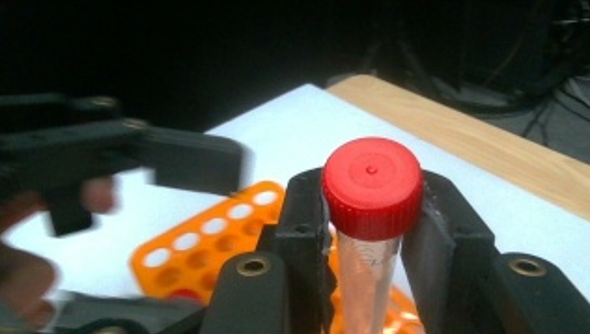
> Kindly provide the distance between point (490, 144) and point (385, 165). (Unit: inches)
I get 16 inches.
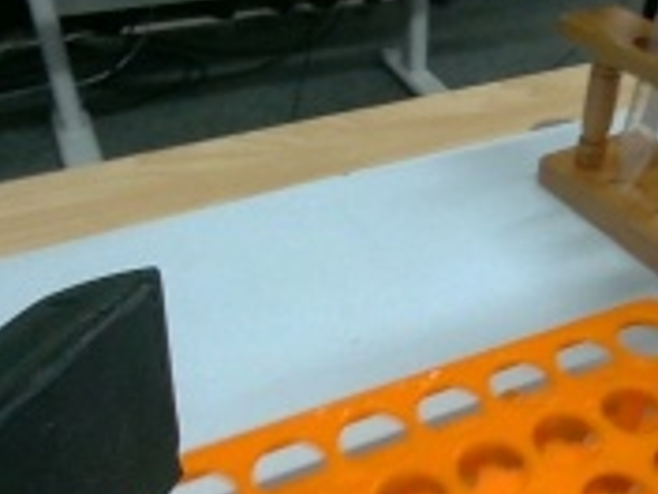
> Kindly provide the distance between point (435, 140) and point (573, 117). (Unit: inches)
I get 4 inches.
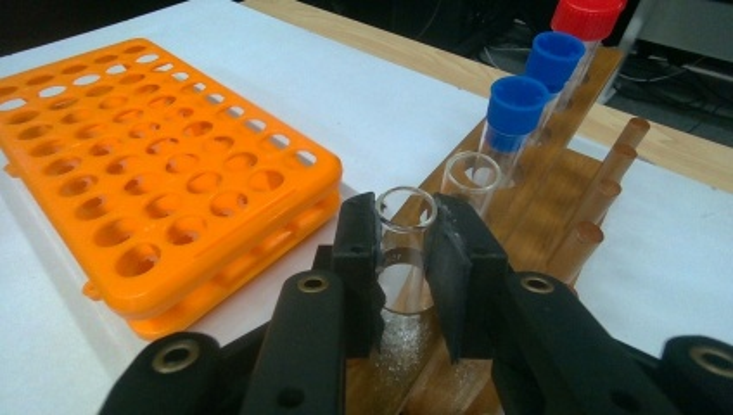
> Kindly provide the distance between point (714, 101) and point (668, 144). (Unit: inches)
I get 63 inches.
